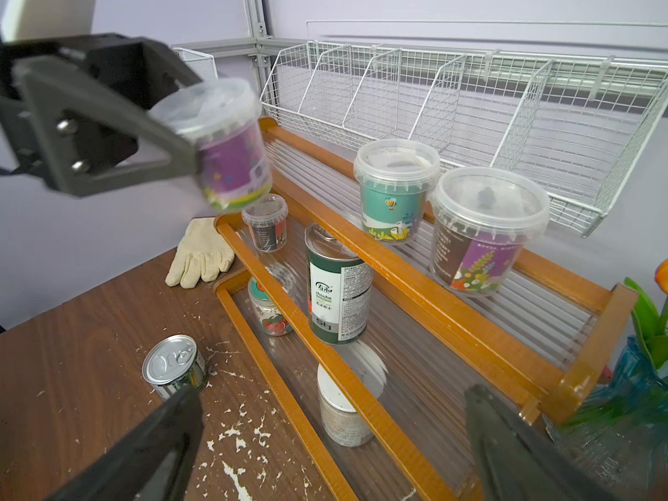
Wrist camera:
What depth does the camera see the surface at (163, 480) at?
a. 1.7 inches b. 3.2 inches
b
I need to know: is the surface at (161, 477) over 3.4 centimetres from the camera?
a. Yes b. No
a
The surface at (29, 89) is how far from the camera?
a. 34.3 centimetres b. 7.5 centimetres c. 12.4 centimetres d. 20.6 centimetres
c
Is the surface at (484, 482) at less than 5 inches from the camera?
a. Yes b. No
a
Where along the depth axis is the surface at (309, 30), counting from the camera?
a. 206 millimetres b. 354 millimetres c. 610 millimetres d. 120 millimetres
c
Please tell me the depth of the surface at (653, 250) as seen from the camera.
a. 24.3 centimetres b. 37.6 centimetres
b
